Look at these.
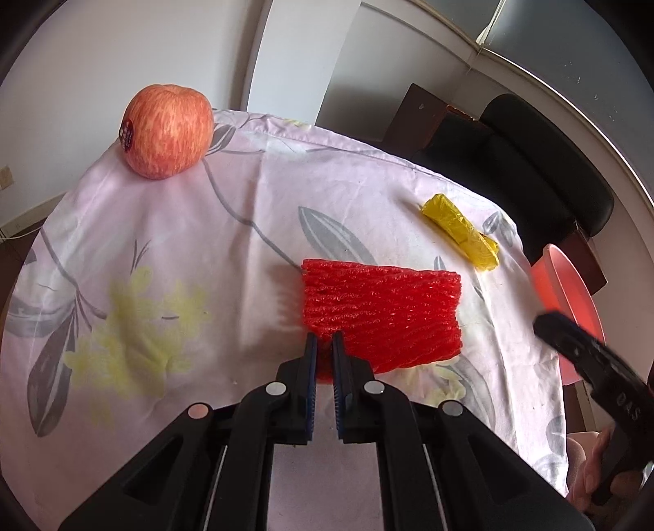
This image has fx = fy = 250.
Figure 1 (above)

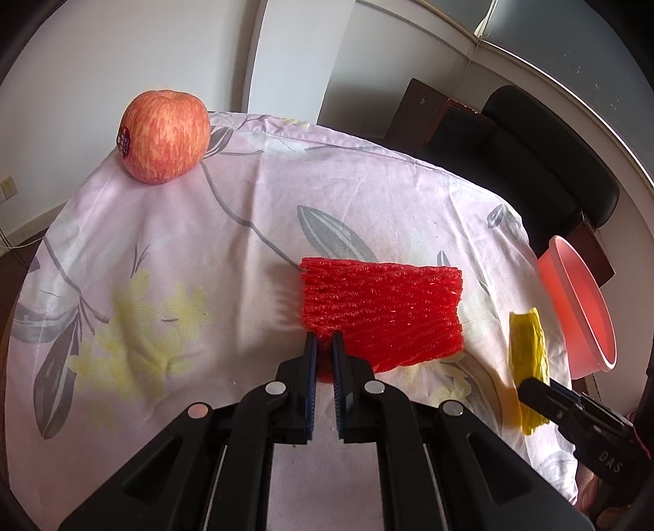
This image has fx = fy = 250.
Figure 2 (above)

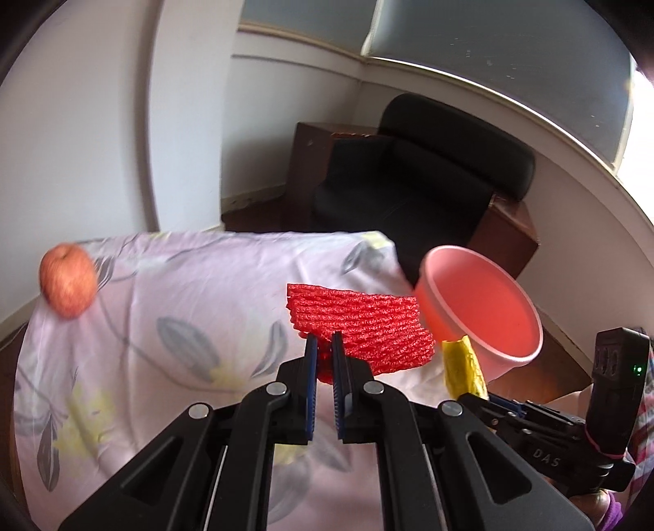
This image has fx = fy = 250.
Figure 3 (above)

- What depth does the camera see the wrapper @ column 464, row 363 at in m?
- Approximately 0.170m.
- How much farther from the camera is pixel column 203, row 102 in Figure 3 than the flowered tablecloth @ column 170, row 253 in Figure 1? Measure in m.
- 0.480m.
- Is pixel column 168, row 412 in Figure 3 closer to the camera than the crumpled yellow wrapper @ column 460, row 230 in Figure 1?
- Yes.
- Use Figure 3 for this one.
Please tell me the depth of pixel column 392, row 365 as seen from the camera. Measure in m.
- Approximately 0.132m.
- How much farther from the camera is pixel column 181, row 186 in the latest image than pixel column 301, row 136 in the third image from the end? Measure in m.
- 0.534m.
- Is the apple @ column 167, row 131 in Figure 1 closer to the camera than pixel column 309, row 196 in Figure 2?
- Yes.
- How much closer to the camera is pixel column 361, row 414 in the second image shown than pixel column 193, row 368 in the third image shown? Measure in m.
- 0.123m.
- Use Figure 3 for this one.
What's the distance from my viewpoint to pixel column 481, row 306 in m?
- Approximately 0.396m.
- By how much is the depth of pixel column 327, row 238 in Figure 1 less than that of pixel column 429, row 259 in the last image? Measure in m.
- 0.146m.
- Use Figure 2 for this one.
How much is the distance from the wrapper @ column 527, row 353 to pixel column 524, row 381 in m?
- Approximately 0.019m.
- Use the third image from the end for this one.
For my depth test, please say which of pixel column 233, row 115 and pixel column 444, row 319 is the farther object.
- Pixel column 233, row 115.
